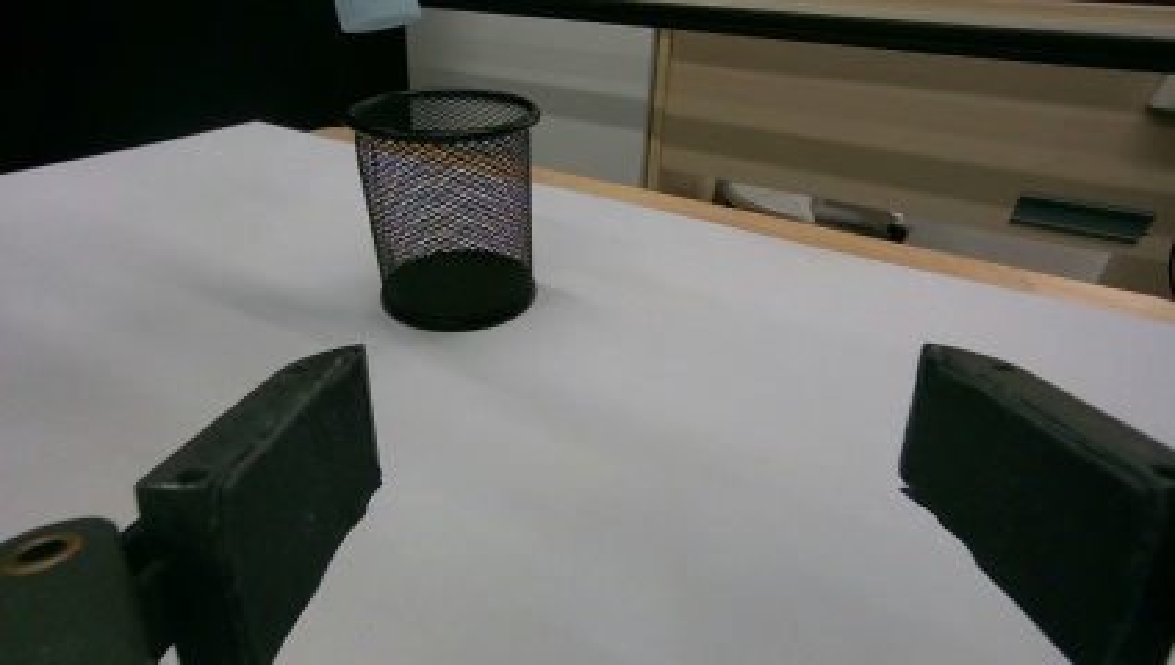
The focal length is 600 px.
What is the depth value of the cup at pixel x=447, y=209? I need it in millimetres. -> 267 millimetres.
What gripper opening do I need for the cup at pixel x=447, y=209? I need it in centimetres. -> 7.5 centimetres.
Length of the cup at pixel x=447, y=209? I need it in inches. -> 5.0 inches.
